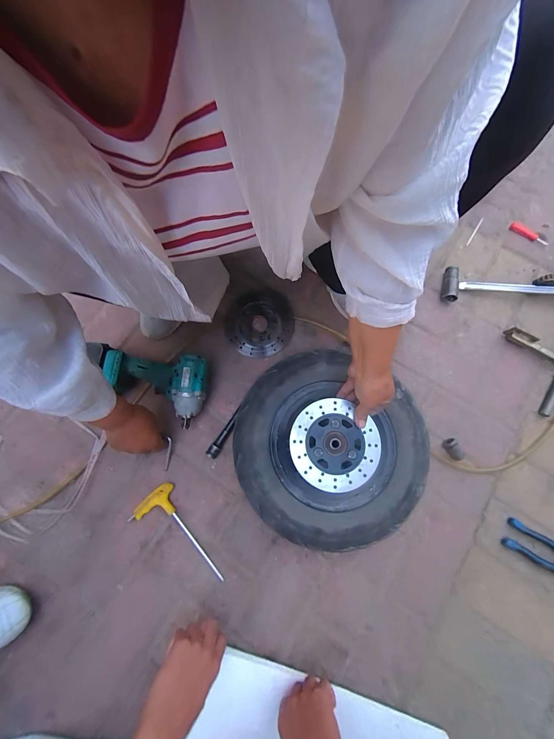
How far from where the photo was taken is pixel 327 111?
0.129m

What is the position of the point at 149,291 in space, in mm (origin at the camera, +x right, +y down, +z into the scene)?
(-145, -89, 309)

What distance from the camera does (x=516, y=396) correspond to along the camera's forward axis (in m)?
0.584

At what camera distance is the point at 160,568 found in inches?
20.13

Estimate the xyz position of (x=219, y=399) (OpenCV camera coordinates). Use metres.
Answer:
(-0.123, 0.063, 0.578)

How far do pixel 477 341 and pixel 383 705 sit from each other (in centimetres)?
69.8

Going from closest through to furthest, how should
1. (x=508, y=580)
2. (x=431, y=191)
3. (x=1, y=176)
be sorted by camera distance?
(x=1, y=176)
(x=431, y=191)
(x=508, y=580)

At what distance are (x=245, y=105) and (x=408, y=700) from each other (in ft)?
2.630

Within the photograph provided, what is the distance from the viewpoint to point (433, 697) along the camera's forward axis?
45.6 cm

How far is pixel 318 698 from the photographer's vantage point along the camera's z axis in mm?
379

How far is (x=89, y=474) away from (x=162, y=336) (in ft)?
1.035

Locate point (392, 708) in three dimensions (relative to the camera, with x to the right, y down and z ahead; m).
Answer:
(0.192, 0.566, 0.453)

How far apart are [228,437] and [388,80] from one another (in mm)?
526

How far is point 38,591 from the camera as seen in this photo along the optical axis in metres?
0.497

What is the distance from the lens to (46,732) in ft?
1.472

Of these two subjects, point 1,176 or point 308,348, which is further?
point 308,348

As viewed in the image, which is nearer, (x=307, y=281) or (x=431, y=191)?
(x=431, y=191)

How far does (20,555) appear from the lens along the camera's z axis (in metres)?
0.515

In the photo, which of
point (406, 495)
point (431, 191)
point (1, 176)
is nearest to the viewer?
point (1, 176)

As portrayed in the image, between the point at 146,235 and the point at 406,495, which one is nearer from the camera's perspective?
the point at 146,235

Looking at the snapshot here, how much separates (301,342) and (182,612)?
1.850ft

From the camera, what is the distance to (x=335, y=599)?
1.627ft

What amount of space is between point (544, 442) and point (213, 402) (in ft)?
2.262
